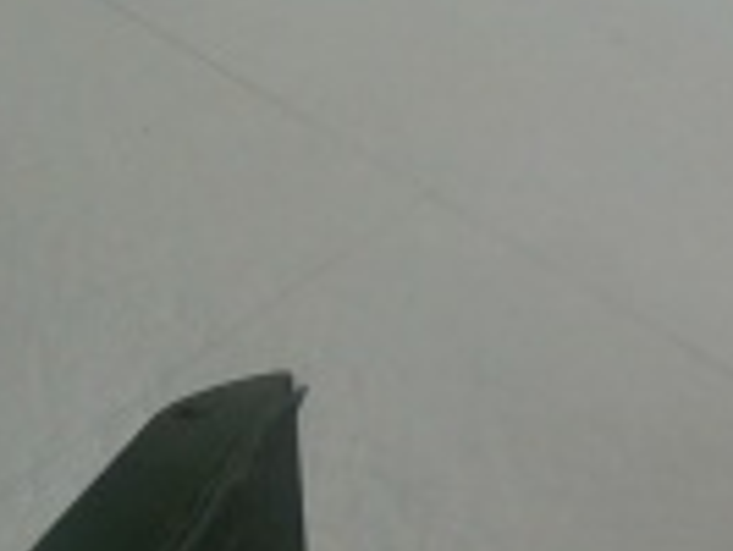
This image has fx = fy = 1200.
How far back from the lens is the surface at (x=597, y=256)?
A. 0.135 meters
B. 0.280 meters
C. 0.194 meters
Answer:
C.
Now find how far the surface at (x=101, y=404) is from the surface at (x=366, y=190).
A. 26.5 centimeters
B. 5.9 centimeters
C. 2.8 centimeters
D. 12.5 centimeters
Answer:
B.
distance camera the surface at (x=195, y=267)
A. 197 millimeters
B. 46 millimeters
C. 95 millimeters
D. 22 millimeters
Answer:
A.
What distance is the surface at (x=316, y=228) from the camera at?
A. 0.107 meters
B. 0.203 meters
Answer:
B.
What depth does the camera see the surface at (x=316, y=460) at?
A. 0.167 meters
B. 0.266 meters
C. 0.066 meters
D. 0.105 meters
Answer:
A.
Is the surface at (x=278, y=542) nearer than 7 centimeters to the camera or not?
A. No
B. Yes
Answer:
A.
